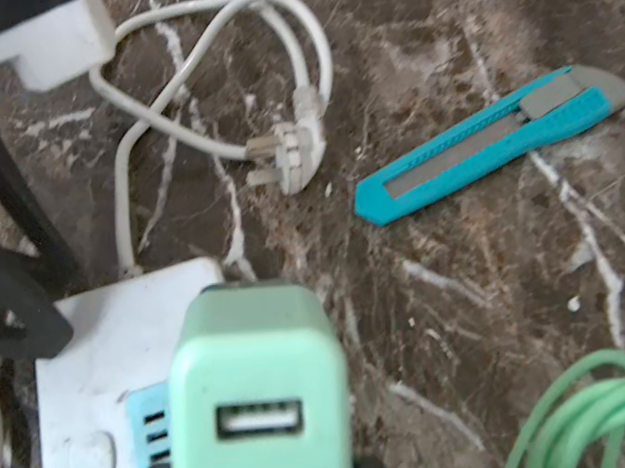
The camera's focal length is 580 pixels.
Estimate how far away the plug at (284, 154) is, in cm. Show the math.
Real size ≈ 4.4 cm
Edges: (257, 185), (321, 115)
Apparent size = √((321 - 257)² + (185 - 115)²) = 95 px
Distance = focal length × real size / apparent size = 580 × 4.4 / 95 = 26.9 cm
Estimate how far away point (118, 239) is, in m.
0.266
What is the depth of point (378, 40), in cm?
34.5
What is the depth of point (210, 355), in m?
0.080
